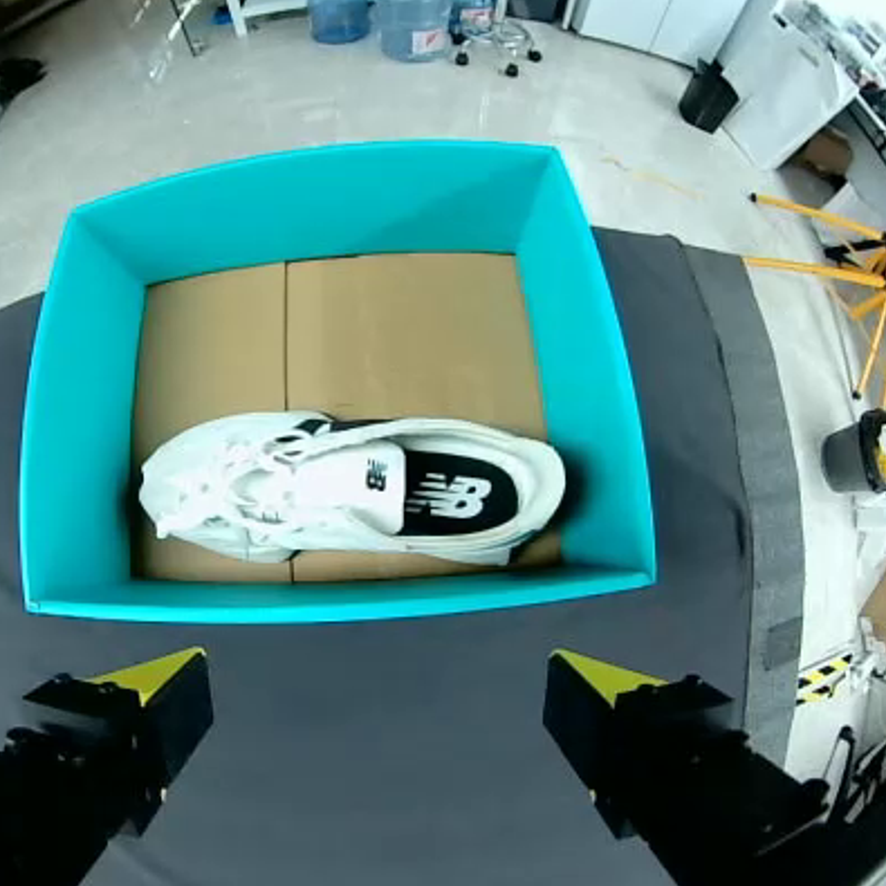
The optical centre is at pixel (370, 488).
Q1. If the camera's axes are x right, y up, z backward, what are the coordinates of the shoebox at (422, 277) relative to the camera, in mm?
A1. 36, 184, -383

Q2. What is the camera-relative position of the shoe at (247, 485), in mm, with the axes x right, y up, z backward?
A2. -82, 1, -282

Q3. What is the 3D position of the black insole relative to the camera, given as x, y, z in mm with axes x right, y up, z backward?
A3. 52, -5, -313

